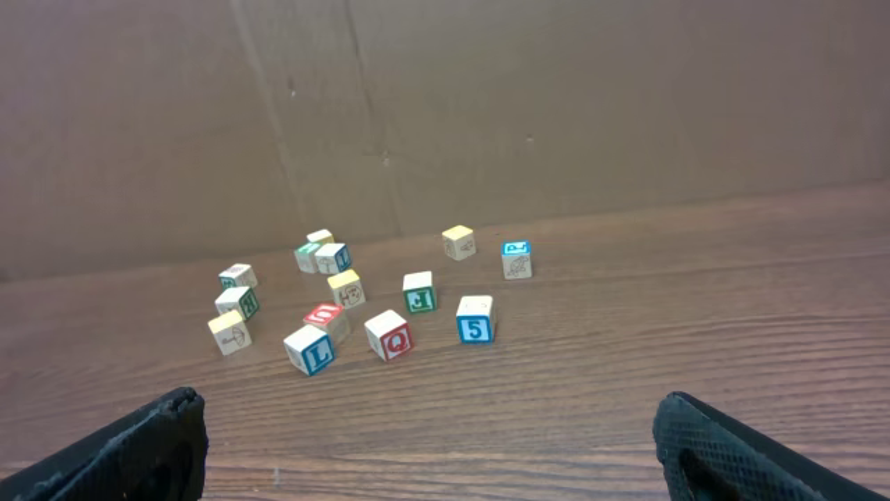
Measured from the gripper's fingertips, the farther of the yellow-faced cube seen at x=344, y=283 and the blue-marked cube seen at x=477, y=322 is the yellow-faced cube.
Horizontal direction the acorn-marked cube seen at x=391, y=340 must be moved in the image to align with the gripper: right.
